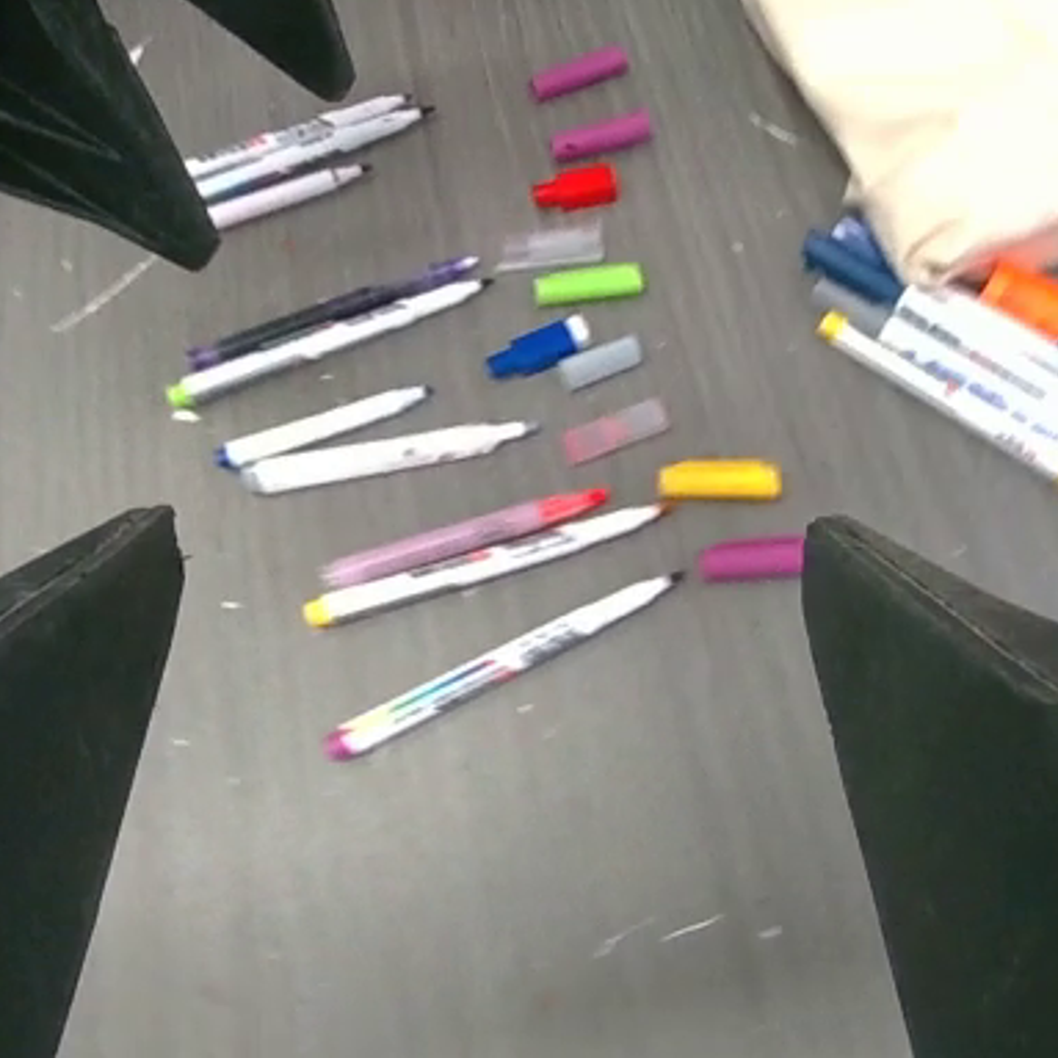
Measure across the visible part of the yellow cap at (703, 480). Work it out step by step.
Physical size ≈ 4.3 cm
Edges: (658, 480), (780, 480)
Apparent size = 780 - 658 = 122 px
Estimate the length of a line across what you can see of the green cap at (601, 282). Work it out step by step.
Physical size ≈ 4.3 cm
Edges: (534, 290), (643, 278)
Apparent size = √((643 - 534)² + (290 - 278)²) = 110 px
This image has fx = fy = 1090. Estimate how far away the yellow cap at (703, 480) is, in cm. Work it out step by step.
Distance from the camera = focal length · physical size / apparent size = 1090 · 4.3 / 122 = 38.4 cm
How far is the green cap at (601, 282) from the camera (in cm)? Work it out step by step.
Distance from the camera = focal length · physical size / apparent size = 1090 · 4.3 / 110 = 42.6 cm
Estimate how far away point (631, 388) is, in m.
0.417
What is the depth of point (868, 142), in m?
0.417
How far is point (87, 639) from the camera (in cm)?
11.8
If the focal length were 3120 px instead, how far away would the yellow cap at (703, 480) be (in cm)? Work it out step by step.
Distance from the camera = focal length · physical size / apparent size = 3120 · 4.3 / 122 = 110.0 cm
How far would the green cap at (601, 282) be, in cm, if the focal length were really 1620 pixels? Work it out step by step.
Distance from the camera = focal length · physical size / apparent size = 1620 · 4.3 / 110 = 63.3 cm
